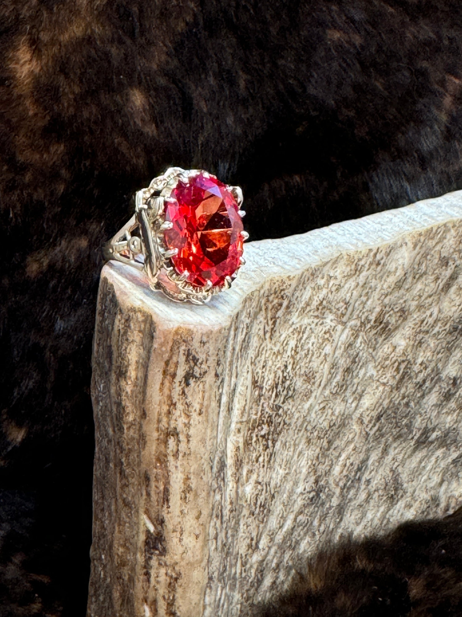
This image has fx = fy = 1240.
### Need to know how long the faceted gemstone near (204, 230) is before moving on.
0.7 in

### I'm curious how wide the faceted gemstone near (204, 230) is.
0.5 in

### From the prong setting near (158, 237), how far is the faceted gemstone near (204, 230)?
0.3 in

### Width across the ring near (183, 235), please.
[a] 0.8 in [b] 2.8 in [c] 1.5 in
a

